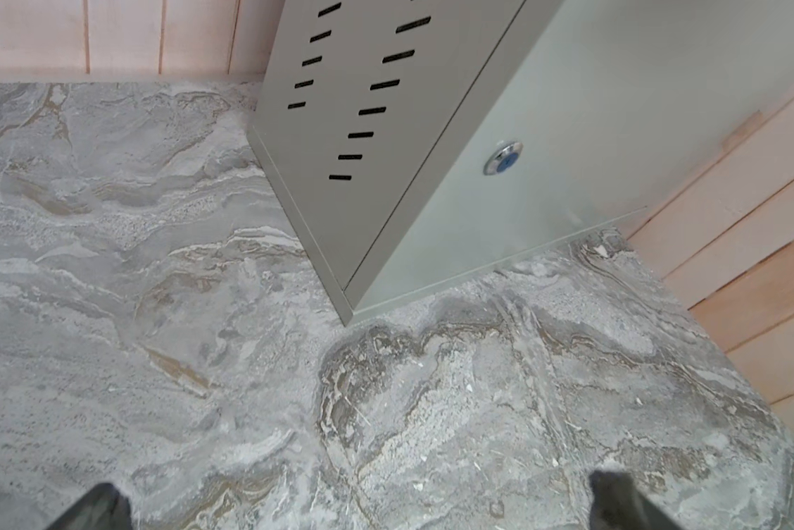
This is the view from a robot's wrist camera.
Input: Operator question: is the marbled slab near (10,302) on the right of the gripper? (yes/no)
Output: no
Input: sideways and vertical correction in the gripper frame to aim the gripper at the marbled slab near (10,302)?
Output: 21.7 centimeters to the left and 8.5 centimeters down
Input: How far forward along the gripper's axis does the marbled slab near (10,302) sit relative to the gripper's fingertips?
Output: 19.3 centimeters
